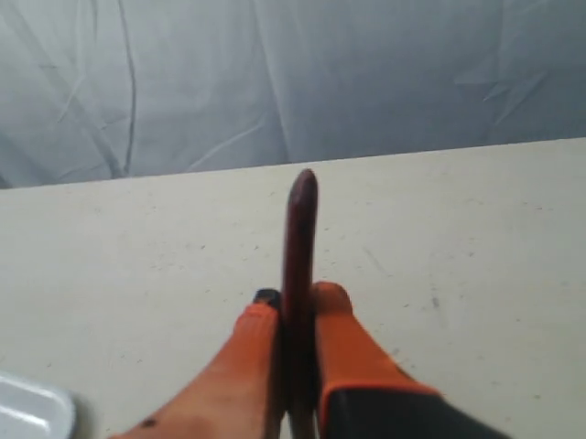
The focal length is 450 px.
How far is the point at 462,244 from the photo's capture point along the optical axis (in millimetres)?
326

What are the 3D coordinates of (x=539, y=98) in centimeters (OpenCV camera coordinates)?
(26.8, -11.1, 49.4)

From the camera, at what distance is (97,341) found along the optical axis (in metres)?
0.320

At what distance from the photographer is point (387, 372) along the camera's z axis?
0.077 metres

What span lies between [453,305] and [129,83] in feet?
1.531

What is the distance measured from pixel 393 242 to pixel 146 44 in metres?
0.375

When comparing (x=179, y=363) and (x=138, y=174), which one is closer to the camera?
(x=179, y=363)

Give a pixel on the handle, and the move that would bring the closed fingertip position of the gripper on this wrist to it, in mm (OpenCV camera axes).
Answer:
(299, 228), offset (0, -28, -29)

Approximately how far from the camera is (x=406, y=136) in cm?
54.9

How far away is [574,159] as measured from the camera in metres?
0.377

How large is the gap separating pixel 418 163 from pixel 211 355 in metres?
0.247

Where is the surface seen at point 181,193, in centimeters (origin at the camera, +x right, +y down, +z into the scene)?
(-11.0, -0.7, 45.0)

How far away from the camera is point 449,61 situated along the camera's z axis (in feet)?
1.586

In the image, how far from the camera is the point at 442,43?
472mm

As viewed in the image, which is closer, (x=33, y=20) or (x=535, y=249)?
(x=535, y=249)

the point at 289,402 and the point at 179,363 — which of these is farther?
the point at 179,363

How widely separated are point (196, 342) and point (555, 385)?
0.211m

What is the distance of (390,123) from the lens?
54.1 centimetres
